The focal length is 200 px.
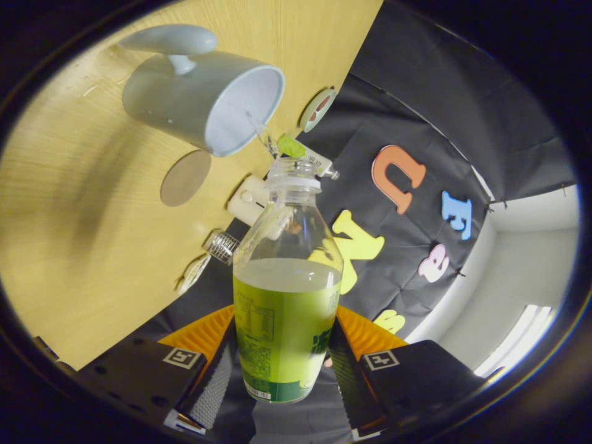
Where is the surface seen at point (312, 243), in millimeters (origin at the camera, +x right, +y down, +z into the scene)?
(8, 12, 96)

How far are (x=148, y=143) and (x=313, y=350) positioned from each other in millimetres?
256

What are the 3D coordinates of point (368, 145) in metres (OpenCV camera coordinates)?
(0.326, -0.393, 0.784)

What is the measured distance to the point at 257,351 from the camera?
8.3cm

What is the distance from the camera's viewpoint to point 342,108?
736 mm

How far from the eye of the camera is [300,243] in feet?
0.31

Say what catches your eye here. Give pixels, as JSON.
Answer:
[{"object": "small clear capped bottle", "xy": [318, 162]}, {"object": "clear juice bottle", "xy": [285, 277]}, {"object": "green-tipped tube", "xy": [297, 149]}, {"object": "black booth wall", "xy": [411, 93]}, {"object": "thin clear trickle", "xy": [268, 143]}, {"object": "round brown coaster", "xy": [185, 178]}]

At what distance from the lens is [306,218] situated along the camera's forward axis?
10.2 cm

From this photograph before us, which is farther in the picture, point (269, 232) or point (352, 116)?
point (352, 116)

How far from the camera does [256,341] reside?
0.08 metres

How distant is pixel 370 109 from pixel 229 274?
107.6 cm

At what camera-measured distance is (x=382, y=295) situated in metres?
0.93

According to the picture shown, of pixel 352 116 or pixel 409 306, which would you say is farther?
pixel 409 306

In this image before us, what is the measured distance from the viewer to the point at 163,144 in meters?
0.18

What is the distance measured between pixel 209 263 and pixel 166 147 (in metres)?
0.69

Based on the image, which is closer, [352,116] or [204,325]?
[204,325]

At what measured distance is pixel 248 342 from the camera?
0.284ft

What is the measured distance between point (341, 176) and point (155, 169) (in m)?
0.72
